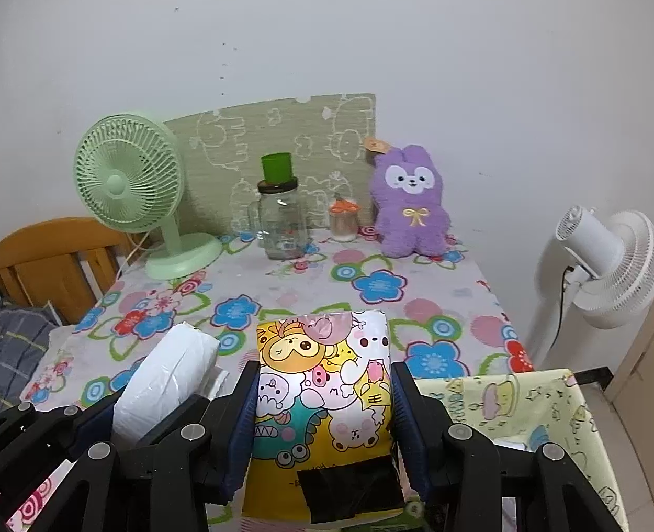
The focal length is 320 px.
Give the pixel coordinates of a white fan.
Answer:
[611,265]

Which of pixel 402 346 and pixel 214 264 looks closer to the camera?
pixel 402 346

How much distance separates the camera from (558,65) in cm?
46.9

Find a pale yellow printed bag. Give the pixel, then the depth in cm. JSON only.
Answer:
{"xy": [527, 401], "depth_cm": 20.1}

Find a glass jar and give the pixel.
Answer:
(282, 229)

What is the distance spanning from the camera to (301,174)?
2.131 feet

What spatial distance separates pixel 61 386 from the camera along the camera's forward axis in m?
0.326

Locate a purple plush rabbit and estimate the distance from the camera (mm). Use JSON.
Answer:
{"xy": [409, 202], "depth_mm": 538}

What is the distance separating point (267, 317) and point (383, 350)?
0.355m

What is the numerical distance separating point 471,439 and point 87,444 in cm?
13.6

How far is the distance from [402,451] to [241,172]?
0.654m

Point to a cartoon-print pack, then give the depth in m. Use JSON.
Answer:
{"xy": [323, 391], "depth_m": 0.100}

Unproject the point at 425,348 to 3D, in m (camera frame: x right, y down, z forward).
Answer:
(0.118, 0.098, 0.365)

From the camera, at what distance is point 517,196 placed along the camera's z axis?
639 millimetres

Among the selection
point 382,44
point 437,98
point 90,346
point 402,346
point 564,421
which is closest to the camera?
point 564,421

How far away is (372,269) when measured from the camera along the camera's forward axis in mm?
532

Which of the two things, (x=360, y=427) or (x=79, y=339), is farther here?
(x=79, y=339)

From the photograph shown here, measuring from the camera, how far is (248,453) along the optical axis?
3.26 inches

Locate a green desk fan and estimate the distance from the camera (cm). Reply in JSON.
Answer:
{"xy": [130, 192], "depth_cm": 43.4}

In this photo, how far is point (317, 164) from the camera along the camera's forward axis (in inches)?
25.13

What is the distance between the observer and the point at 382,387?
3.85 inches

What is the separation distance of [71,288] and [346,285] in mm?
878

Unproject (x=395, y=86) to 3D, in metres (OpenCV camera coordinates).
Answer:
(0.132, -0.352, 0.549)
